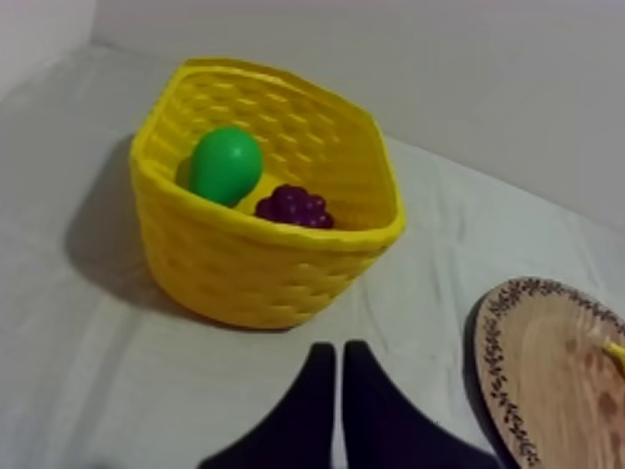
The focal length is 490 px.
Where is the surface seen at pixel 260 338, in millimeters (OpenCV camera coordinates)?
(-36, 72, 327)

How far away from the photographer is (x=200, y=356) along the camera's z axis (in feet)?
0.988

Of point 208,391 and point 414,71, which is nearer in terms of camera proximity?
point 208,391

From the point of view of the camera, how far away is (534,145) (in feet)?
2.143

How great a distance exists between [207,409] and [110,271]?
0.131m

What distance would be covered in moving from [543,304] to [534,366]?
9.3cm

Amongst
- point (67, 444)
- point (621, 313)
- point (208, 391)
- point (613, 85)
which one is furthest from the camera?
point (613, 85)

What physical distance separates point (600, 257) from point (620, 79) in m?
0.268

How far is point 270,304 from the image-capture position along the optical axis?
0.993 ft

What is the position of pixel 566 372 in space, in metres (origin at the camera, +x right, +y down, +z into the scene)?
(0.224, 0.122, 0.370)

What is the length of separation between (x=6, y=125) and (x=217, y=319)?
35.1 cm

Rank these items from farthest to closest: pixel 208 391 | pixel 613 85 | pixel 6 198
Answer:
pixel 613 85
pixel 6 198
pixel 208 391

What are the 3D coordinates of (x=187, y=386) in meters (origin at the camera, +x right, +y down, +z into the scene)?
(-0.077, 0.093, 0.280)

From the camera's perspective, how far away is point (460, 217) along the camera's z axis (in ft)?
1.797

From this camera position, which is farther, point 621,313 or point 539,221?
point 539,221

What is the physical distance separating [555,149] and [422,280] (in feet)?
1.244

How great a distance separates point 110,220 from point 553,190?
63.1cm

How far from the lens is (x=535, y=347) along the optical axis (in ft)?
1.266

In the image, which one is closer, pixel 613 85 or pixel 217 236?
pixel 217 236

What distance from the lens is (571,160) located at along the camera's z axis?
2.157ft

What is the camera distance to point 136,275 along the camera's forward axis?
13.36 inches

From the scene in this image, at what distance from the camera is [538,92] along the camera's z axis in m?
0.610

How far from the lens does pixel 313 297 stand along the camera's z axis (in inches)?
12.15
